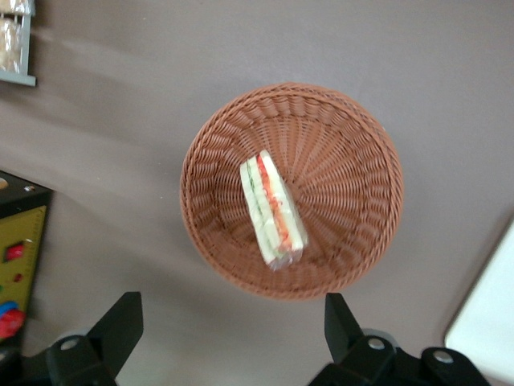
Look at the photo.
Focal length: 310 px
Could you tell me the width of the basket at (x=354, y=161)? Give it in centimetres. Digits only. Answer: 28.8
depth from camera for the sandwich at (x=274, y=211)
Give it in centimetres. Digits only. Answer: 37.2
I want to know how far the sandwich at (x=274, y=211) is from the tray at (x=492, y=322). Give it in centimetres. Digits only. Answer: 39.9
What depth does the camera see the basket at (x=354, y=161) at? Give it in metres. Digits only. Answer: 0.435
